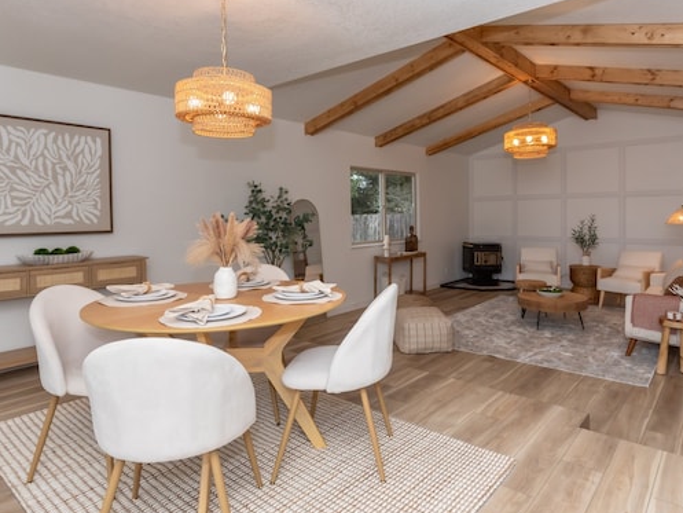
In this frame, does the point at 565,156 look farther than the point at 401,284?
Yes

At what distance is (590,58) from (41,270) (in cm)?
558

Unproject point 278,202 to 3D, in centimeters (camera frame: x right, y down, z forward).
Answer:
(-76, -65, 543)

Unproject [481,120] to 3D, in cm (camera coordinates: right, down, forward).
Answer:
(231, -224, 713)

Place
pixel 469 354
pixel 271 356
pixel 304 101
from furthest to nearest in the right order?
pixel 304 101 → pixel 469 354 → pixel 271 356

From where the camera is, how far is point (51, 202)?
12.8 ft

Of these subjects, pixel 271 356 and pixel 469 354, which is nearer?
pixel 271 356

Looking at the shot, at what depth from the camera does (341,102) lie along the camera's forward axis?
537 cm

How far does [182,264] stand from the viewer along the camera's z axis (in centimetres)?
475

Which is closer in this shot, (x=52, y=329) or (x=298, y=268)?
(x=52, y=329)

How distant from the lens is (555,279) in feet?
21.1

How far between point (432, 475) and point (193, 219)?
143 inches

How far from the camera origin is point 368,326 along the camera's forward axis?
207 cm

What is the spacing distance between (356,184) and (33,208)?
4091 millimetres

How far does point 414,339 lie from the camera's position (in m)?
4.11

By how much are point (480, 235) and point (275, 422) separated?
7.11 m

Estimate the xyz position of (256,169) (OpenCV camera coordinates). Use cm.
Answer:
(-100, -103, 529)

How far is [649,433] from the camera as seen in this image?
2.56 meters

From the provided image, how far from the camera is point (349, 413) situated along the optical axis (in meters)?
2.89

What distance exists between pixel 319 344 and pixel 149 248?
195cm

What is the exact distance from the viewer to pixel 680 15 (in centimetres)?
302

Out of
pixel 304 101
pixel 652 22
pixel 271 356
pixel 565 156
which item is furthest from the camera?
pixel 565 156

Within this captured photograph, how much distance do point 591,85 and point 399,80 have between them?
3.08 metres
